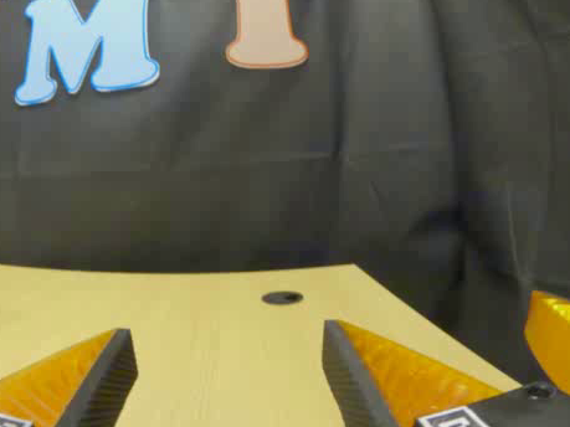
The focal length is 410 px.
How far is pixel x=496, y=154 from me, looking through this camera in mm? The depth is 719 mm.
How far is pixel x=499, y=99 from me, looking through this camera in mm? The depth is 702 mm.
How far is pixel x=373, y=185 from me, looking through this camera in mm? The depth is 816 mm.
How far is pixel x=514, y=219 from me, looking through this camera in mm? The depth is 711 mm.
